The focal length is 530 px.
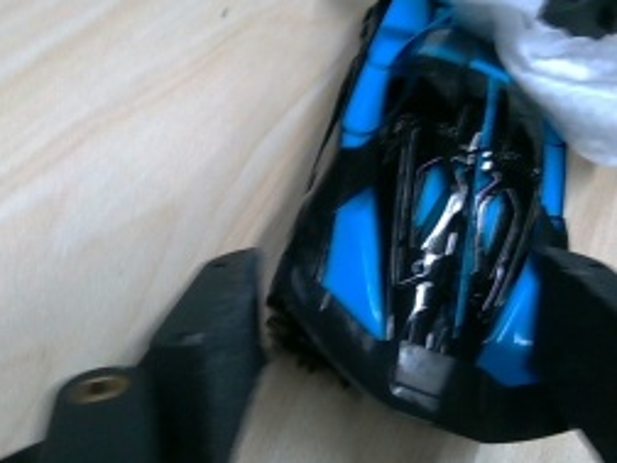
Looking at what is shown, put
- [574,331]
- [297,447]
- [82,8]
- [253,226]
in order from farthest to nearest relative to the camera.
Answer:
[82,8] > [253,226] > [297,447] > [574,331]

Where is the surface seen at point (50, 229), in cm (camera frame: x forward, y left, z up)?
(12.3, 5.7, 0.0)

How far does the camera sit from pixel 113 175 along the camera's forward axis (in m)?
0.133

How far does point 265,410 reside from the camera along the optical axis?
112mm

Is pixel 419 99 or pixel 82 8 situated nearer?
pixel 419 99

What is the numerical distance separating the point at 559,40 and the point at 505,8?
0.018 metres

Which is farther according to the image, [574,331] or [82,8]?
[82,8]

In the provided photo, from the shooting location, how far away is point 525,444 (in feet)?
0.391

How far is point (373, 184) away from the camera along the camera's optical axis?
0.097 m

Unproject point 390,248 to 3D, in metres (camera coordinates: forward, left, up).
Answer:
(0.091, -0.014, -0.003)

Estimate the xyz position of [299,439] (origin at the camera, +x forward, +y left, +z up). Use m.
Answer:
(0.110, 0.002, -0.044)

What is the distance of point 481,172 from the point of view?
98 mm

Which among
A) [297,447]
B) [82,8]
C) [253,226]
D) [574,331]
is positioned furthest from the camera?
[82,8]

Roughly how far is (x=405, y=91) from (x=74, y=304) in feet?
0.273

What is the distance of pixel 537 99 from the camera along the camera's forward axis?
0.135 metres

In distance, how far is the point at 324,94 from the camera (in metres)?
0.163

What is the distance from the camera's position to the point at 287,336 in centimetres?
11.5

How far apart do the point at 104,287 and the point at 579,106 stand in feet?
0.409

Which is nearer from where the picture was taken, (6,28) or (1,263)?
(1,263)

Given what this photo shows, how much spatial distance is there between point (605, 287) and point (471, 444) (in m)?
0.059

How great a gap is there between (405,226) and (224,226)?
0.180ft

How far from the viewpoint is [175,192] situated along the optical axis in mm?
134
